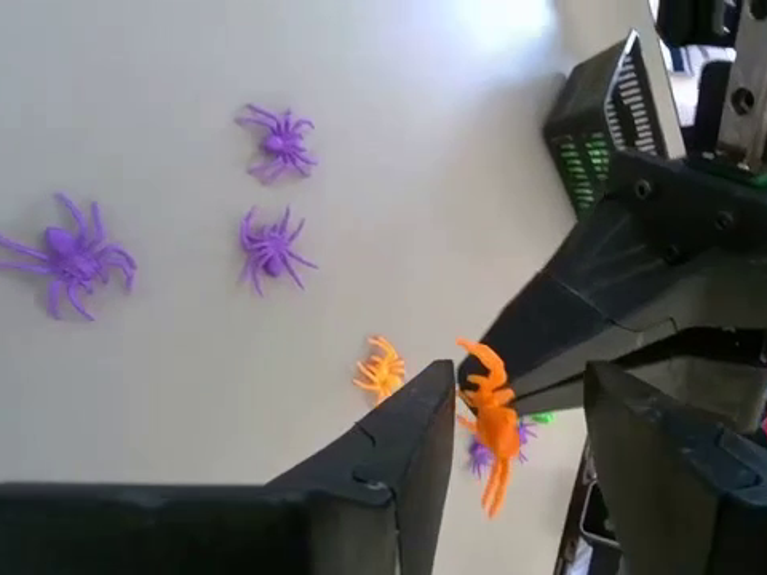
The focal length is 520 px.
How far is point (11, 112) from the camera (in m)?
0.131
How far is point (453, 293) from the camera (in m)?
0.285
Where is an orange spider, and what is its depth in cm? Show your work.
Position in the image: (382, 368)
Edge pixels: (359, 388), (395, 351)
Size in the image = sqrt((395 - 359)**2 + (388 - 351)**2) = 52 px
Physical size ~ 2.5 cm
Depth = focal length * physical size / size in the image = 520 * 2.5 / 52 = 25.0 cm
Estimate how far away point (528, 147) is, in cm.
35.8
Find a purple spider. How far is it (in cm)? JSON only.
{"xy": [77, 257], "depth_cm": 14.2}
